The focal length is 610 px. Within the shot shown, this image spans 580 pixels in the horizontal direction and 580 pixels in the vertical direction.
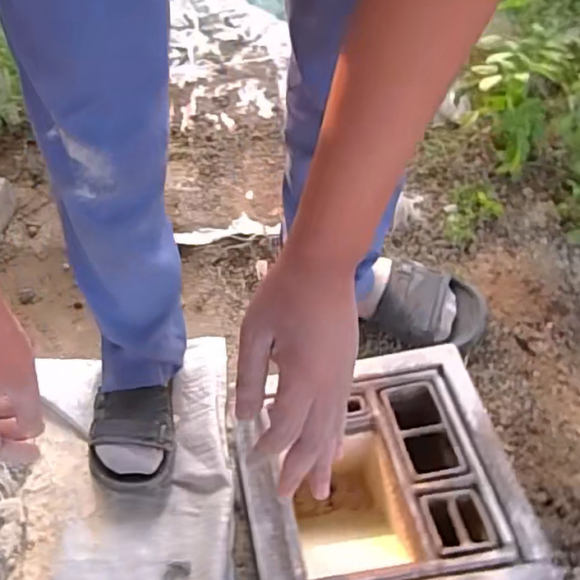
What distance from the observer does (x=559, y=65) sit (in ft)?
3.157

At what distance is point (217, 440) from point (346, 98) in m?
0.541

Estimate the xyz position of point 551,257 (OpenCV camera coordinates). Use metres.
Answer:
(0.374, -0.044, 0.960)

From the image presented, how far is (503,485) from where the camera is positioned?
0.568 metres

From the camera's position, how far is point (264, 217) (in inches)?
41.43

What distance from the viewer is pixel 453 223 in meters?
1.007

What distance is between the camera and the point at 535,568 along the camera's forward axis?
1.732 ft

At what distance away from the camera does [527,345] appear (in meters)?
0.884

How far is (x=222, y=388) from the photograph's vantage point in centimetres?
86.7

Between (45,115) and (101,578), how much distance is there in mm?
541

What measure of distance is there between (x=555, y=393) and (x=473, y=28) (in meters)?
0.600

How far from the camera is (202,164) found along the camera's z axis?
1.130 m

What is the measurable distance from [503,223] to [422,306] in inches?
8.47

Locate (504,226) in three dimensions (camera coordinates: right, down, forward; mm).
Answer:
(318, -94, 995)

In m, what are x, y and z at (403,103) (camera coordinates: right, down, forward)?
(0.066, -0.113, 0.393)

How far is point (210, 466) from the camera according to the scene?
0.784 m
